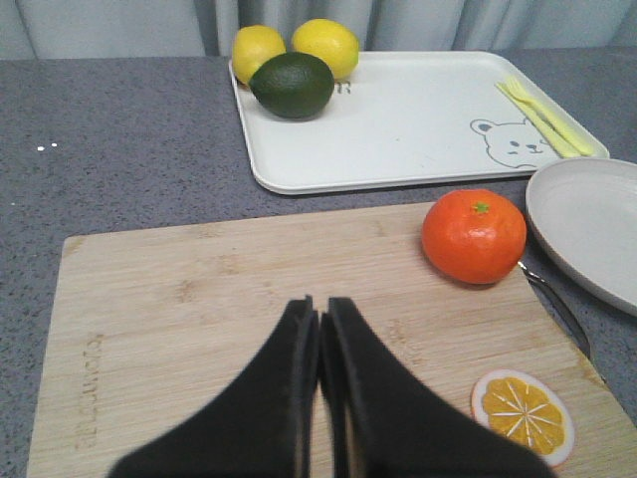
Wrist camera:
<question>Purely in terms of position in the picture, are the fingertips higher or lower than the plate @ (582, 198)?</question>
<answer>Lower</answer>
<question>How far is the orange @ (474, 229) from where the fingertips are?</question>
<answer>About 24.2cm</answer>
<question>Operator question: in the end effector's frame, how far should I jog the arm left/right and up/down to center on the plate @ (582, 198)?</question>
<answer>25.6cm to the right, then 7.5cm down</answer>
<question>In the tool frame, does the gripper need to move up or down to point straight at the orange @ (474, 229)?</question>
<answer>Down</answer>
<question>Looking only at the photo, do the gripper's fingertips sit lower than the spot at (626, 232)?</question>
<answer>Yes</answer>
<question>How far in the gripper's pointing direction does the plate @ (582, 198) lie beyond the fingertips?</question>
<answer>About 34.7cm</answer>
